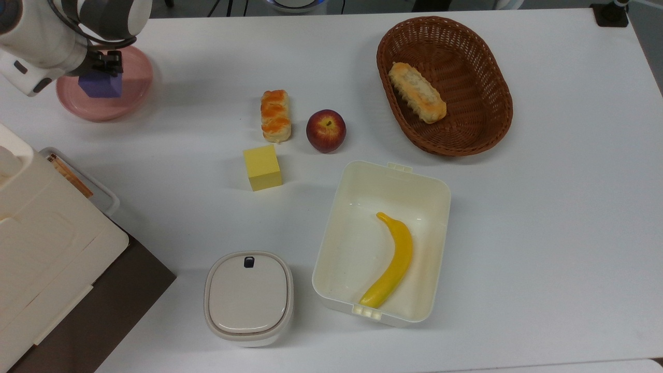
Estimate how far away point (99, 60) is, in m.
0.80
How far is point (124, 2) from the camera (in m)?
0.60
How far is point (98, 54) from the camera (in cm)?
78.5
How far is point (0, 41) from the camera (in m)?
0.56
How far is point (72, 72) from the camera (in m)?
0.75
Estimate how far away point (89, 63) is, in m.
0.76
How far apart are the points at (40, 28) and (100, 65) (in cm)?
21.4
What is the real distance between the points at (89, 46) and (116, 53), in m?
0.06
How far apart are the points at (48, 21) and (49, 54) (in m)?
0.06
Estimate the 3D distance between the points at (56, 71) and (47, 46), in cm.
8.2
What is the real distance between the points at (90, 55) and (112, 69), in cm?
9.8
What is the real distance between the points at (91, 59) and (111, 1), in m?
0.21
